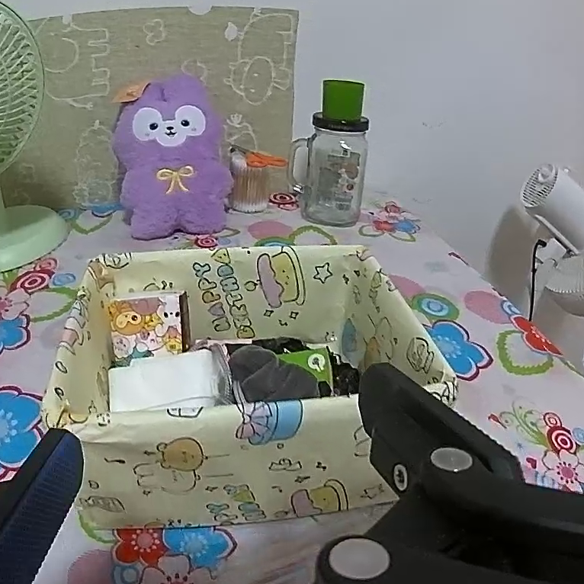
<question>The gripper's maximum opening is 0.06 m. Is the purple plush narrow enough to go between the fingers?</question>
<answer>No</answer>
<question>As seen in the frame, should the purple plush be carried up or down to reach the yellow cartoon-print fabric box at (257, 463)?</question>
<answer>down</answer>
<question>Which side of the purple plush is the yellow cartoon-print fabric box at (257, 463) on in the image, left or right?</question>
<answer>right</answer>
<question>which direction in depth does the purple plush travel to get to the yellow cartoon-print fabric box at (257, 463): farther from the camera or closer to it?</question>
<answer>closer</answer>
